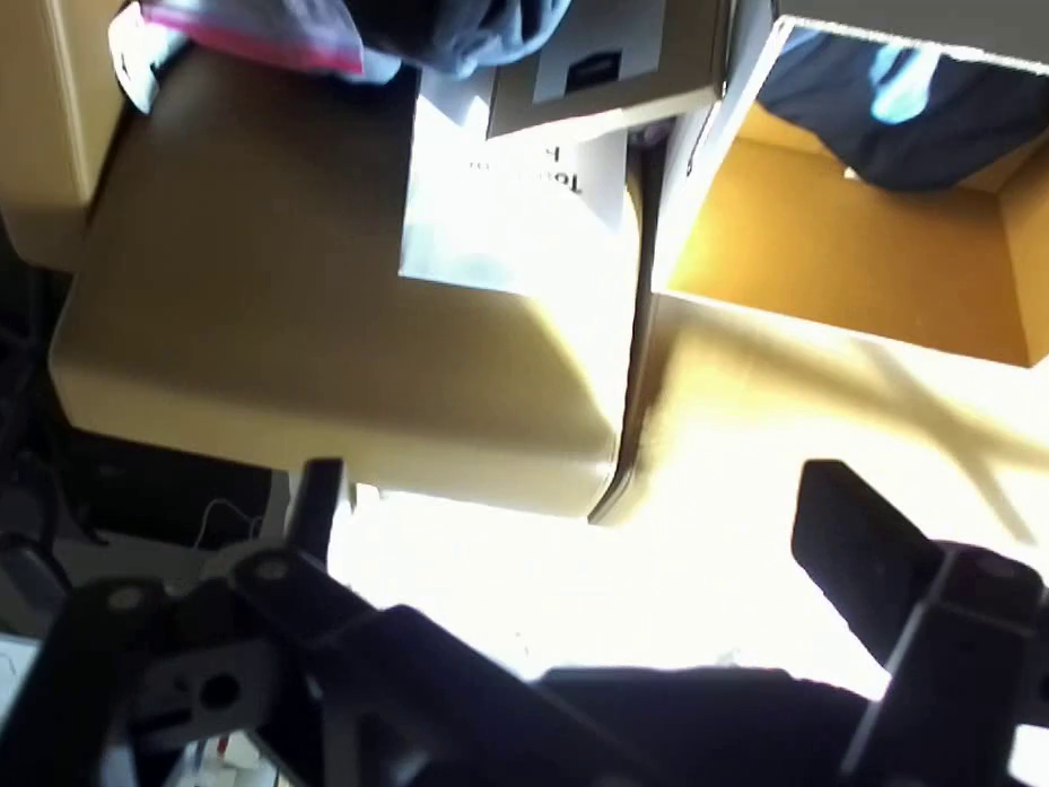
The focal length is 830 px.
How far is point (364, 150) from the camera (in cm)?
89.0
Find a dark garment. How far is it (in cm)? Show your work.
Pixel: (453, 35)
Endpoints: (363, 38), (548, 38)
Apparent size = 548 - 363 = 185 px
Real size ≈ 16.4 cm
Depth = focal length * real size / apparent size = 830 * 16.4 / 185 = 73.6 cm
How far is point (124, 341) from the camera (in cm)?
81.0
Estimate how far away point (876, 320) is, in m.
0.847
